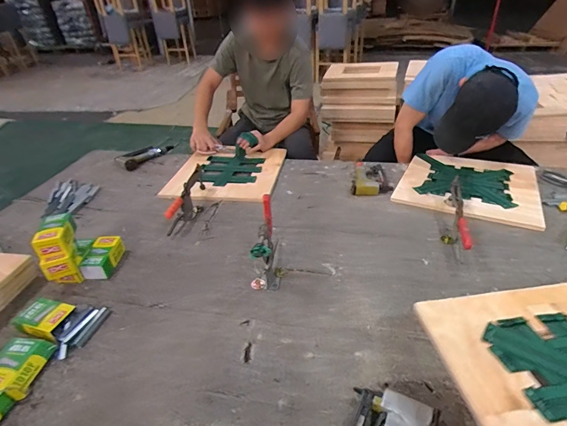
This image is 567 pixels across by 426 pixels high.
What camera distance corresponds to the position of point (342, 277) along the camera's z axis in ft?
2.916

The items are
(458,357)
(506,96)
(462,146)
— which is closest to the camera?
(458,357)

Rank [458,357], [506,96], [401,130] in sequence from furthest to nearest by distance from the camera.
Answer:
[401,130] → [506,96] → [458,357]

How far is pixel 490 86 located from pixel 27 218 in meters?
1.565

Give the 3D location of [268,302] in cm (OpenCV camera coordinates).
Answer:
(-3.5, 21.6, 83.3)

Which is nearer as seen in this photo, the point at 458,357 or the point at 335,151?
the point at 458,357

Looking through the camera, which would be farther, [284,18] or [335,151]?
[335,151]

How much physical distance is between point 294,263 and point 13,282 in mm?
697

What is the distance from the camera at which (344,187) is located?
49.59 inches

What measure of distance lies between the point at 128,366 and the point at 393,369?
1.737 ft

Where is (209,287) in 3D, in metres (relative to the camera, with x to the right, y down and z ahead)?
(-0.186, 0.189, 0.877)

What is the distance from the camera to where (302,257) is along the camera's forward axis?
3.194ft

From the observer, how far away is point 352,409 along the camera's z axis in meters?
0.614

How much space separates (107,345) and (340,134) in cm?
187.4

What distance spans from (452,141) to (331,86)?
3.824ft

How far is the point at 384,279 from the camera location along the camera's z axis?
88.2cm

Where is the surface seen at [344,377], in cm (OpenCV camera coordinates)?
(11.7, 31.7, 66.5)

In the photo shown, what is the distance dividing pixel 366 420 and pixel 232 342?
0.307 metres

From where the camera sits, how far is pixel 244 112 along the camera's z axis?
1.836 m

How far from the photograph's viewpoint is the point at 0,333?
2.537 ft

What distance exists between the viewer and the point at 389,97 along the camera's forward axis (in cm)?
205.7

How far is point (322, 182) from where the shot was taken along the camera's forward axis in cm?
130.3

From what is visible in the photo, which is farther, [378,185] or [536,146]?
[536,146]
